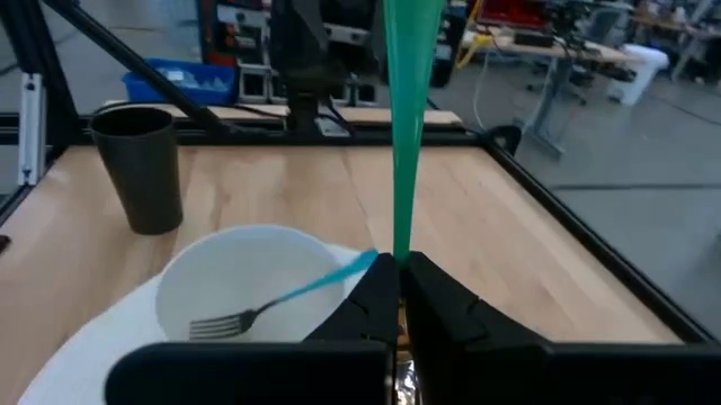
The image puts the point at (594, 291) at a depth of forty-three centimetres.
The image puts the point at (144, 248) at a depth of forty centimetres.
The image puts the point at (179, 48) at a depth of two hundred fifty-five centimetres.
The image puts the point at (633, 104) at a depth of four hundred twenty-one centimetres.
